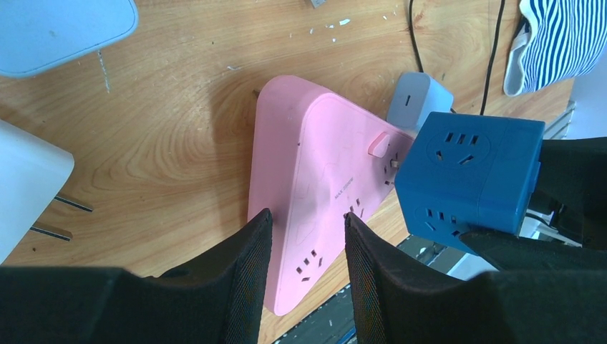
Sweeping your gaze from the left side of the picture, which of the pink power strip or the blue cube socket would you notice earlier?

The pink power strip

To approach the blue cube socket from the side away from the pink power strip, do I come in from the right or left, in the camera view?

Right

